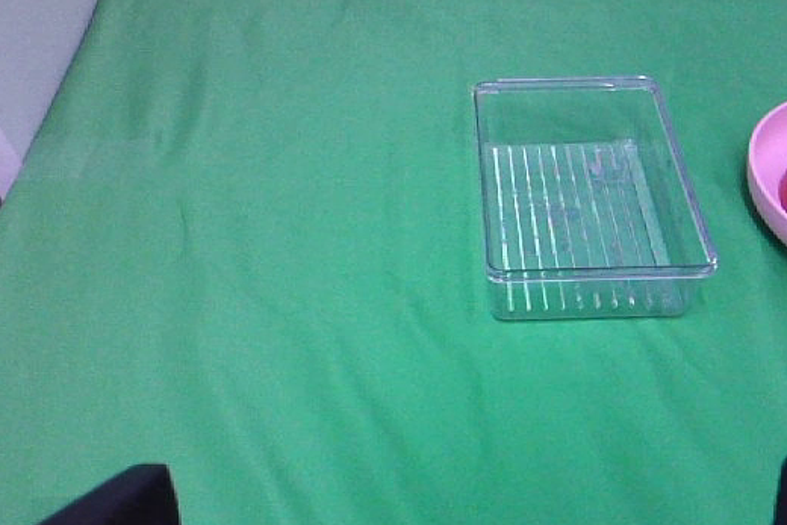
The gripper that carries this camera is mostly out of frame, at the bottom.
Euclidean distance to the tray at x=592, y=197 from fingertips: 43.8 centimeters.
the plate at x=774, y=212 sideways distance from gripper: Right 20.0 centimeters.
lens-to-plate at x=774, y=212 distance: 48.9 centimeters.
